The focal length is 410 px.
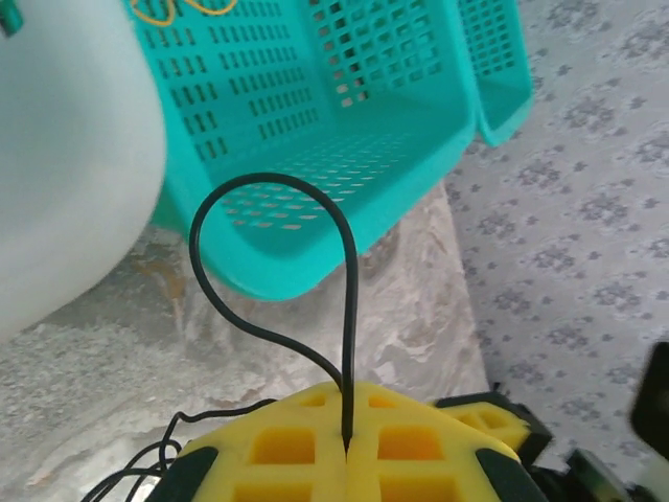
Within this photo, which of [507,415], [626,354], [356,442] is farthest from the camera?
[626,354]

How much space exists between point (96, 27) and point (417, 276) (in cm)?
37.6

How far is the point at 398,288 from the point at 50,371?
0.946 feet

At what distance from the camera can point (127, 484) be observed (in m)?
0.178

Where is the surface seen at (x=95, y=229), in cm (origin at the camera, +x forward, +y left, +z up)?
(7.6, 4.6, 0.4)

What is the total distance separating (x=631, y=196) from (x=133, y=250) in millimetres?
532

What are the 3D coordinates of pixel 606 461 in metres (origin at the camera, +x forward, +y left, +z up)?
(0.592, -0.390, -0.307)

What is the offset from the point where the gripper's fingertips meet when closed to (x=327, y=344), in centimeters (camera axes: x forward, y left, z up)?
(20.5, 1.0, -3.2)

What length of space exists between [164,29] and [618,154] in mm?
494

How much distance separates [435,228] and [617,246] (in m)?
0.237

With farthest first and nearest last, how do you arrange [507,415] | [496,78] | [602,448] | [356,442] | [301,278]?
1. [602,448]
2. [496,78]
3. [507,415]
4. [301,278]
5. [356,442]

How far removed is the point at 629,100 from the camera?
17.90 inches

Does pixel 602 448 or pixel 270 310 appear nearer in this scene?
pixel 270 310

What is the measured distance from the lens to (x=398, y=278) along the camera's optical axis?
0.394 m

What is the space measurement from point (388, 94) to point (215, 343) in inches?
8.33

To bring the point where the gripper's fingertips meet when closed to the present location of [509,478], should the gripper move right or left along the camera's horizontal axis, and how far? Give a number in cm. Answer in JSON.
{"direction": "right", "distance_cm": 2.2}

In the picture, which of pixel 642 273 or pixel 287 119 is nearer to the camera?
pixel 287 119

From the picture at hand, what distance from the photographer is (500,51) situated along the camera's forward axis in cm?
48.7

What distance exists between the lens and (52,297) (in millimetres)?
70

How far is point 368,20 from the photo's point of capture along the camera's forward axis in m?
0.289

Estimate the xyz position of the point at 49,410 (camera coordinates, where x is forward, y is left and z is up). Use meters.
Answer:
(0.158, 0.113, -0.062)

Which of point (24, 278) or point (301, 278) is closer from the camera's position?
point (24, 278)

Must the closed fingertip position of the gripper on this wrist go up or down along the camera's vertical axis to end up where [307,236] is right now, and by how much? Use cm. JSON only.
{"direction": "up", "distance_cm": 4.0}

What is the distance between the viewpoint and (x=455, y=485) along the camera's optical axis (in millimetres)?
57

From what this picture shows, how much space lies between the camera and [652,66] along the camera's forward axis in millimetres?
436

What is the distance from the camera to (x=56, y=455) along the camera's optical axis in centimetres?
15.9

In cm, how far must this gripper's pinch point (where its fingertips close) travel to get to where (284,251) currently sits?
5.3
